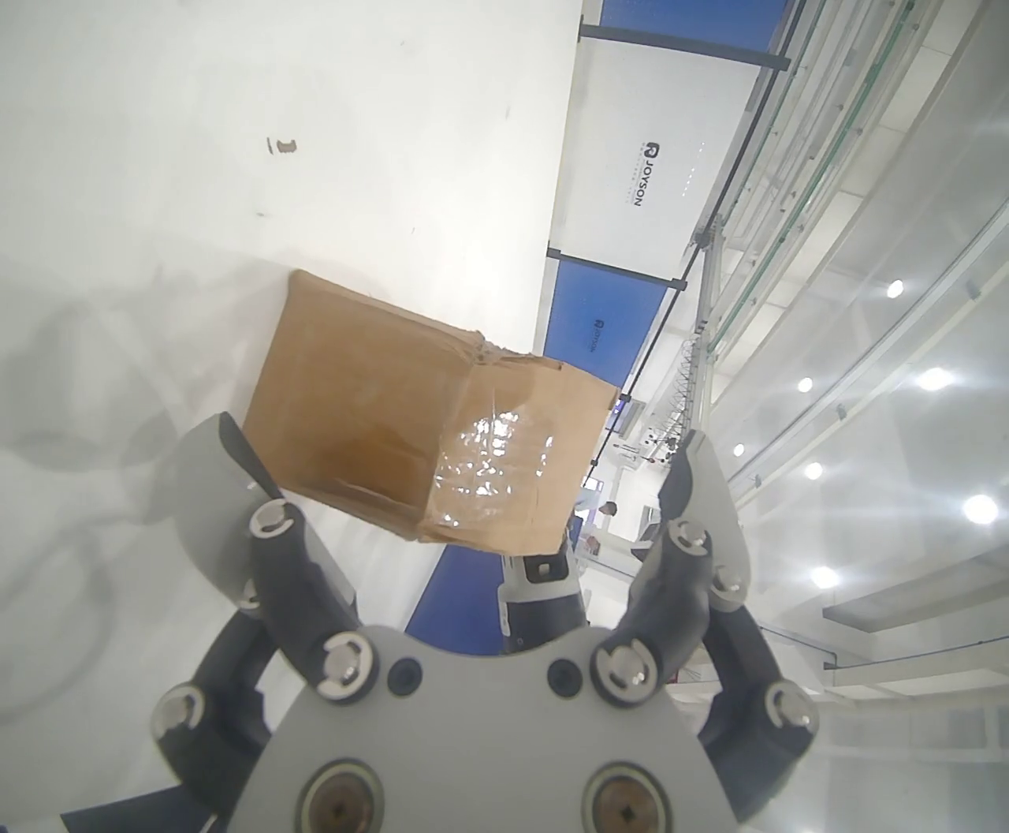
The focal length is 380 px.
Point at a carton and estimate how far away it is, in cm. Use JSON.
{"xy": [370, 402], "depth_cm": 12.5}
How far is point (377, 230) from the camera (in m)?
0.18
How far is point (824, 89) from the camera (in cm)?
343.7
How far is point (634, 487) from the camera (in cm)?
656.4
